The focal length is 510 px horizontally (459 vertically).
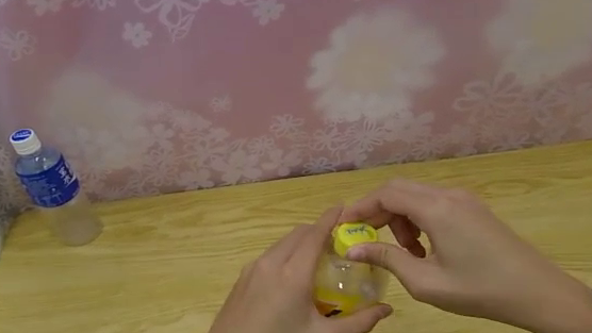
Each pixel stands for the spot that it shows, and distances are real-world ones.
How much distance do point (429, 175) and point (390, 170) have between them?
5.9 centimetres

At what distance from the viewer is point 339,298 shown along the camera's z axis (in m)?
0.407

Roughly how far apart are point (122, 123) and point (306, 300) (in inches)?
16.14

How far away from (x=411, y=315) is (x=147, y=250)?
35.8 centimetres

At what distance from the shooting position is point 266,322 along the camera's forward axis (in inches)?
14.60

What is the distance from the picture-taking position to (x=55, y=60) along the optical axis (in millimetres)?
571

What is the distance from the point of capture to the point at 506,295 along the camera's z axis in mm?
330

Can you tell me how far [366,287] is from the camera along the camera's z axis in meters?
0.412

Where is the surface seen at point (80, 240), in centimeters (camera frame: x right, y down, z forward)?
(-31.8, 12.1, 72.4)

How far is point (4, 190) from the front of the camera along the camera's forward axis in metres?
0.720

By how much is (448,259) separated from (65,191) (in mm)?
505

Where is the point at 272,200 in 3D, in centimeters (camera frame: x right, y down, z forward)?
(-3.5, 5.6, 75.7)

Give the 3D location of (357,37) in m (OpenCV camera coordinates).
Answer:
(0.074, -0.174, 0.640)

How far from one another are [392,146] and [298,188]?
0.154m

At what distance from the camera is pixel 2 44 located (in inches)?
20.91

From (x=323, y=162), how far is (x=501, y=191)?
0.250 metres

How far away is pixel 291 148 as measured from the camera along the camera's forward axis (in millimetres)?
756

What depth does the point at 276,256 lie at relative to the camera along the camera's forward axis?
39.2 centimetres
